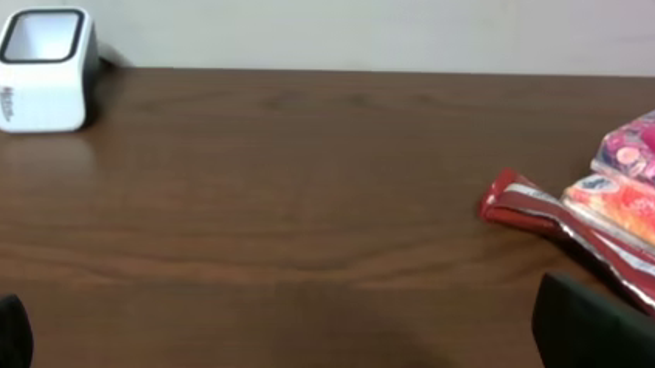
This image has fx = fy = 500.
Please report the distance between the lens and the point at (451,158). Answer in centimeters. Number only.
46.7
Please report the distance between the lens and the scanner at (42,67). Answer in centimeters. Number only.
41.9
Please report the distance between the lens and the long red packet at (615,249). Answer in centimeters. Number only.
34.4
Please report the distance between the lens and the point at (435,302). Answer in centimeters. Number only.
32.6
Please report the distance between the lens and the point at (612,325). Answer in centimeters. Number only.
8.1
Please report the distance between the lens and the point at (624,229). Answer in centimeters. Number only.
36.7
